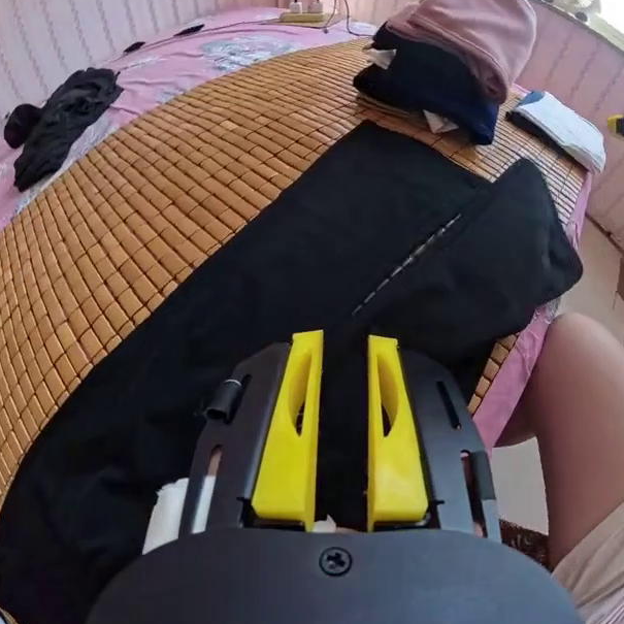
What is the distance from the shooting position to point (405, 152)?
417 mm

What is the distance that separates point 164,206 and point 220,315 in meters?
0.21

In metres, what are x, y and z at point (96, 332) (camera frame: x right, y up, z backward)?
(-0.260, -0.020, -0.298)

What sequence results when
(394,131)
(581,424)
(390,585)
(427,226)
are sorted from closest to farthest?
(390,585) → (581,424) → (427,226) → (394,131)

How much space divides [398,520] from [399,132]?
0.56 m

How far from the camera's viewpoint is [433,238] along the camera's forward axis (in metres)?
0.33

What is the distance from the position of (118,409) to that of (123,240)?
0.754 ft

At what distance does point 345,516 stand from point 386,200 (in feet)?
1.22

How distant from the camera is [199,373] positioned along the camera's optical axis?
27.2 centimetres

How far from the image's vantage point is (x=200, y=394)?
262mm

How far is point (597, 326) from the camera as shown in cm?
26.2

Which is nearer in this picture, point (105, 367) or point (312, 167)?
point (105, 367)

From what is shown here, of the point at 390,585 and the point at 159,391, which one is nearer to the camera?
the point at 390,585

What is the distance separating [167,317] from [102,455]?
6.35 inches

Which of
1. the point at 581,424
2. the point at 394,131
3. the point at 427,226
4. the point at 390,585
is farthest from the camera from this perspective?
the point at 394,131

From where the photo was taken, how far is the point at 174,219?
1.210ft

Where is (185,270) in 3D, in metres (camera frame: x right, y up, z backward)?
(-0.152, 0.050, -0.331)

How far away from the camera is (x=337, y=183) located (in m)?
0.39

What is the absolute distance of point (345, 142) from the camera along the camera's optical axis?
1.403 feet

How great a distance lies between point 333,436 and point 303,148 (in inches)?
16.42

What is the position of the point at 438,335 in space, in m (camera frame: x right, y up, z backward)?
(0.125, -0.022, -0.268)

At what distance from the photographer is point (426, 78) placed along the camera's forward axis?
38.3 cm
